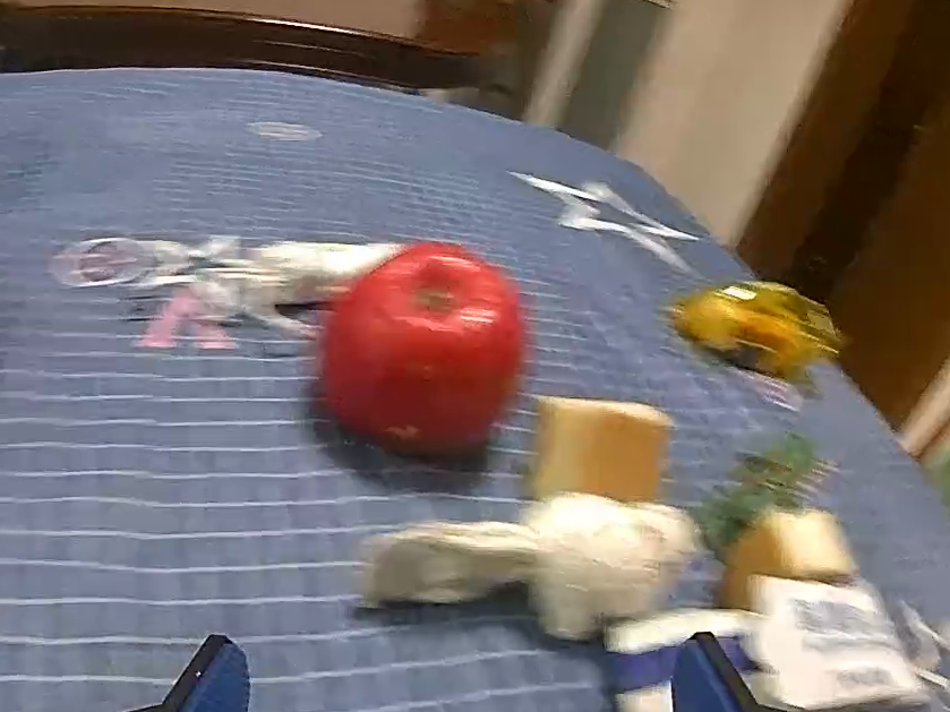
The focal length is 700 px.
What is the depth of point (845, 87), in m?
1.569
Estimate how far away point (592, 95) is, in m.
2.106
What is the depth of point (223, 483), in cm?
21.3
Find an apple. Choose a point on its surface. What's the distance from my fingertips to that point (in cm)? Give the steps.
Where the fingertips would meet: at (459, 639), depth: about 13.1 cm
Apple: at (426, 340), depth: about 21.9 cm
Ahead = object depth - fingertip depth = 21.9 - 13.1 = 8.8 cm
Right of the fingertips: about -1.1 cm
Down from the fingertips: about -7.2 cm
Total distance = sqrt(ahead^2 + right^2 + down^2) = sqrt(8.8^2 + (-1.1)^2 + (-7.2)^2) = 11.4 cm
